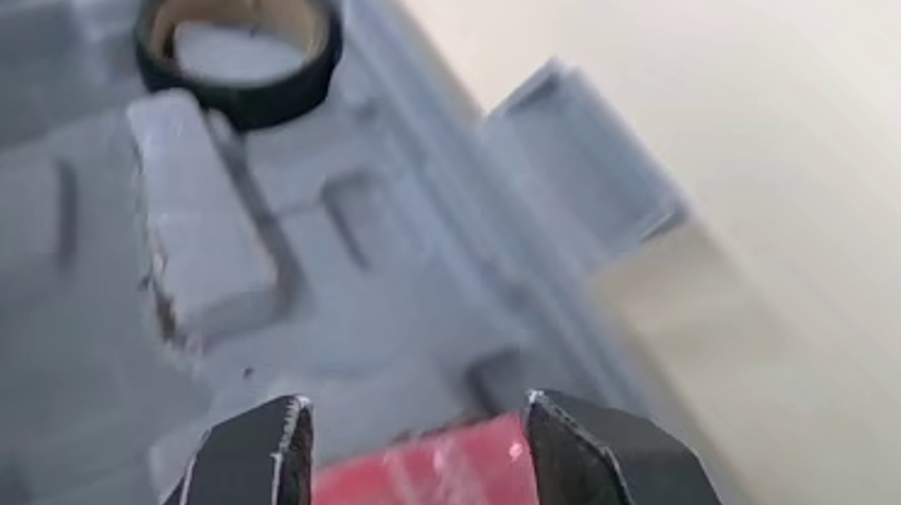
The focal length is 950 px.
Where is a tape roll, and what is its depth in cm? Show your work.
Pixel: (263, 3)
Edge pixels: (141, 11), (328, 78)
Size in pixels = √((328 - 141)² + (78 - 11)²) = 199 px
Physical size ≈ 4.1 cm
Distance = focal length · physical size / size in pixels = 950 · 4.1 / 199 = 19.6 cm
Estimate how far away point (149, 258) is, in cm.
16.7
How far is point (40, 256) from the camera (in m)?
0.170
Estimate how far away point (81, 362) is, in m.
0.158
